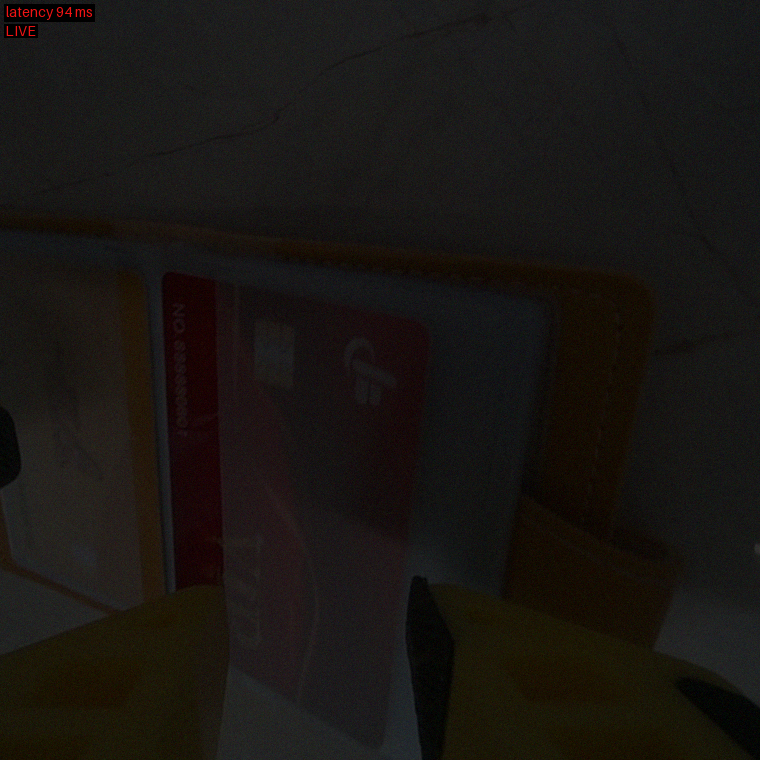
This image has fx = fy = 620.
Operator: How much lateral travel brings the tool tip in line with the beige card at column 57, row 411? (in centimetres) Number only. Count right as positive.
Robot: -6
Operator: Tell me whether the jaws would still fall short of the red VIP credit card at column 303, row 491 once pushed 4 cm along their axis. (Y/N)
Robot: N
